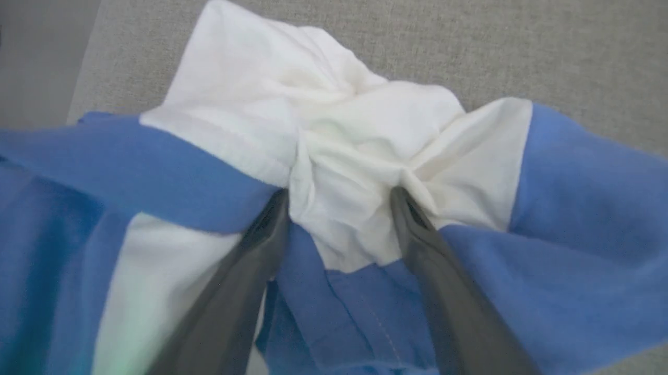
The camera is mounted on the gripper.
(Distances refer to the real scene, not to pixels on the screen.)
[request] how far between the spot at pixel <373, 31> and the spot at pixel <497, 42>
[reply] 2.4 in
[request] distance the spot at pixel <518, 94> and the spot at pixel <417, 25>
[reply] 2.4 in
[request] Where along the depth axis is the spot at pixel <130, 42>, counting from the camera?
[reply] 7.0 in
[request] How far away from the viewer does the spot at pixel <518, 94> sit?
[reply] 4.6 in
